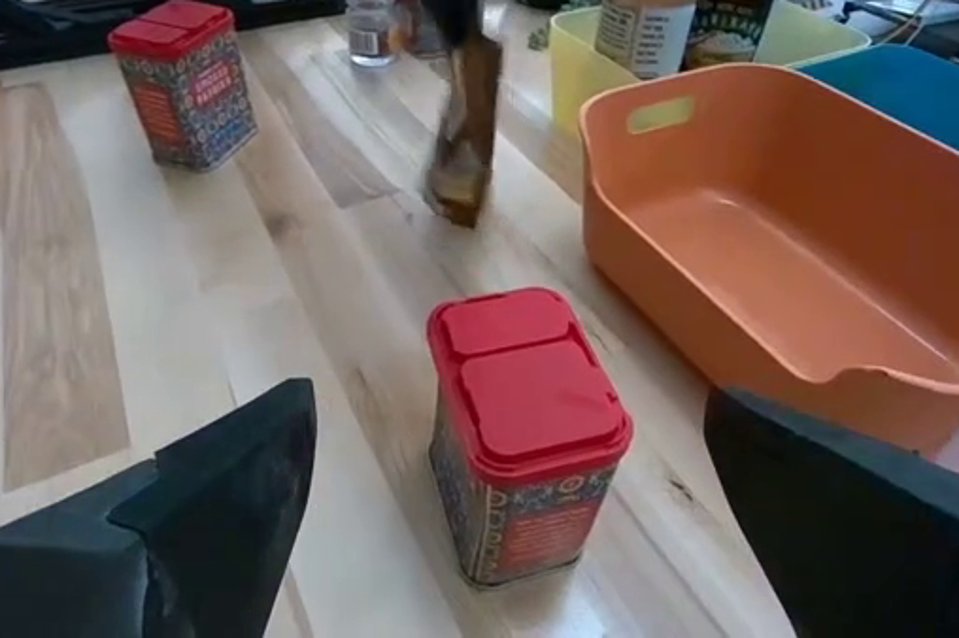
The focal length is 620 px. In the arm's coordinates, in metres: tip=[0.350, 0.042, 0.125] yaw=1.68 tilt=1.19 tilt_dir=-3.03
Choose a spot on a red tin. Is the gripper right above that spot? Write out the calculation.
Red tin: at (529, 429)
Spot straight below the gripper: below the picture
Error right in the picture ≈ 0.007 m
Error up in the picture ≈ 0.025 m
Picture right, in the arm's axes = (cos(yaw), sin(yaw)) = (cos(1.68), sin(1.68)) = (-0.109, 0.994)
Picture up, in the arm's axes = (-sin(yaw), cos(yaw)) = (-0.994, -0.109)
Move = error right × picture right + error up × picture up = 0.007 × (-0.109, 0.994) + 0.025 × (-0.994, -0.109) = (-0.026, 0.004) m
New position = tip + move = (0.350, 0.042) + (-0.026, 0.004) = (0.324, 0.046) m
Distance to move = √((-0.026)² + 0.004²) = 0.026 m
Lined up (within 0.02 m)? 0.026 ≥ 0.02, so no
